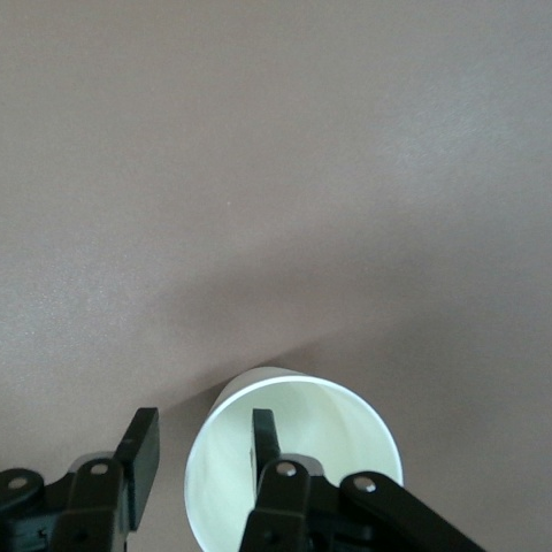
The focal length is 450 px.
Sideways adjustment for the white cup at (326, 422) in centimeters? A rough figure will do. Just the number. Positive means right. +6
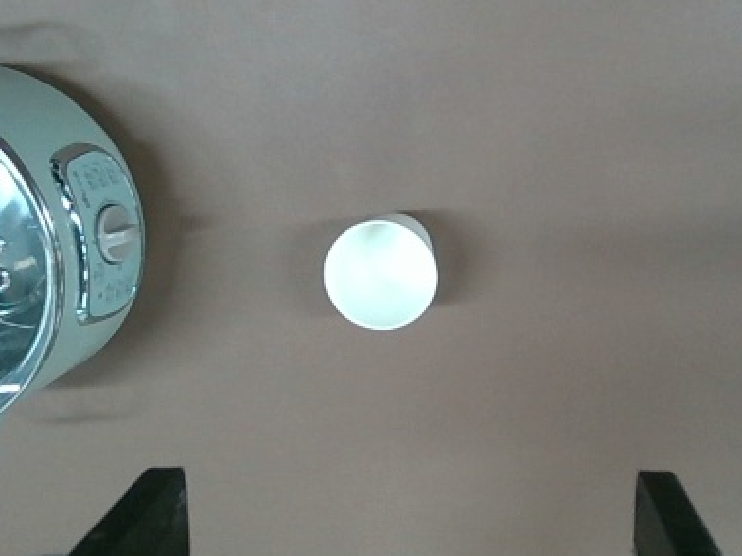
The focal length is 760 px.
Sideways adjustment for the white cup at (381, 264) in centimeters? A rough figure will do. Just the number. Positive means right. -4
